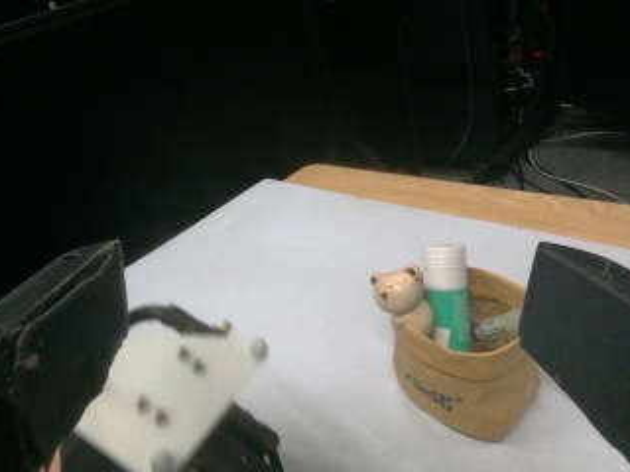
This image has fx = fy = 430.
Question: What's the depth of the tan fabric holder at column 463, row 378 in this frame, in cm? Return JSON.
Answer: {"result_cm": 23}

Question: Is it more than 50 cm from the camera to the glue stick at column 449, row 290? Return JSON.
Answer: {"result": false}

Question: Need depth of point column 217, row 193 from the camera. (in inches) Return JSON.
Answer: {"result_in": 44}

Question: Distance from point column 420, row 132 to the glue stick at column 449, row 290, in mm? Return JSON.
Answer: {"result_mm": 1469}

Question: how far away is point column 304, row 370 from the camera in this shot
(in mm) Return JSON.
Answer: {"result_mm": 340}

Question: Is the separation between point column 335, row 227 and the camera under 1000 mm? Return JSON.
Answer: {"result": true}

